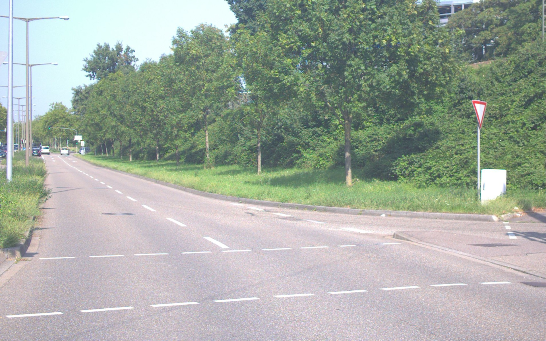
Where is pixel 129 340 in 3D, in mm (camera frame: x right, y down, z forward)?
(-1172, 1424, 8074)

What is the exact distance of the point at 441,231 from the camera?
20.4 m

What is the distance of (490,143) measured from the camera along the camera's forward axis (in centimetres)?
3247

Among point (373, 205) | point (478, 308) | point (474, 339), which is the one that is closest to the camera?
point (474, 339)

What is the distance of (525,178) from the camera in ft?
94.4

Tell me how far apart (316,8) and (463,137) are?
6.98 metres

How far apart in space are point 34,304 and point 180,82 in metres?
55.3

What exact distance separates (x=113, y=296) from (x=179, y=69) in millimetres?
51503

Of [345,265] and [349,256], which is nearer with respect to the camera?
[345,265]

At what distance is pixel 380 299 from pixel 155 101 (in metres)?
65.9

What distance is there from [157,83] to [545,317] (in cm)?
6786

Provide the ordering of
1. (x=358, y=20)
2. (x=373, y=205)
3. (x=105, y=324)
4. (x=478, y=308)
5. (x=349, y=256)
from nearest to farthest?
(x=105, y=324) → (x=478, y=308) → (x=349, y=256) → (x=373, y=205) → (x=358, y=20)

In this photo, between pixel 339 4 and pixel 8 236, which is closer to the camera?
pixel 8 236

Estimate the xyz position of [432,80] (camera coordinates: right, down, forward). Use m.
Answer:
(5.60, -2.98, 33.92)

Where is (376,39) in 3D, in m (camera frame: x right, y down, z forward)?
(3.32, -4.01, 30.77)

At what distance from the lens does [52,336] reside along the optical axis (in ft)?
27.0

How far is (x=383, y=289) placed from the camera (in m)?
11.4

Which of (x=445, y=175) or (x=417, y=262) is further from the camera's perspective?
(x=445, y=175)

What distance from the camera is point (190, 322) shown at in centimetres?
902

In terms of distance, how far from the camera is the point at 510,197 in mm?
26071

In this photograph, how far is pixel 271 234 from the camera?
18641 mm

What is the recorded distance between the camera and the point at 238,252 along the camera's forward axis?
15.3 m

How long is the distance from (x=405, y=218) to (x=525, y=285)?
42.7 ft
